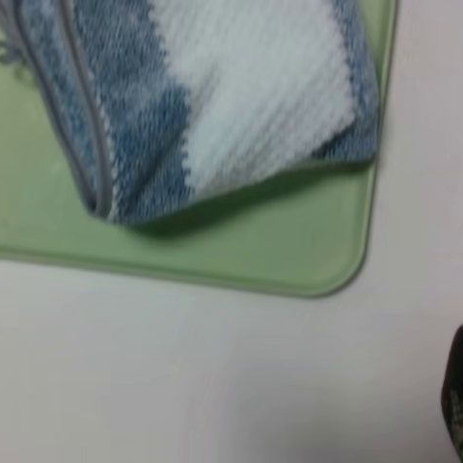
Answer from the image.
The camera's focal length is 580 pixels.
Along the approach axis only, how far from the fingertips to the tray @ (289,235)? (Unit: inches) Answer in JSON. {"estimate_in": 9.3}
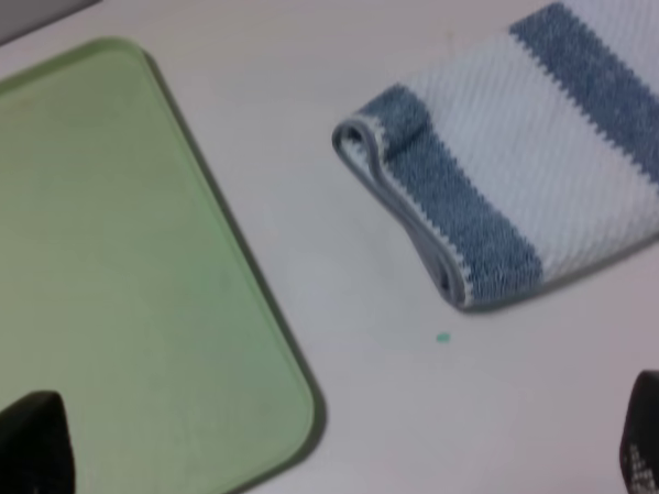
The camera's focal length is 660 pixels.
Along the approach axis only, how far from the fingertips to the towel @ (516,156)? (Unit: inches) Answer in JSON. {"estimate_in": 12.6}
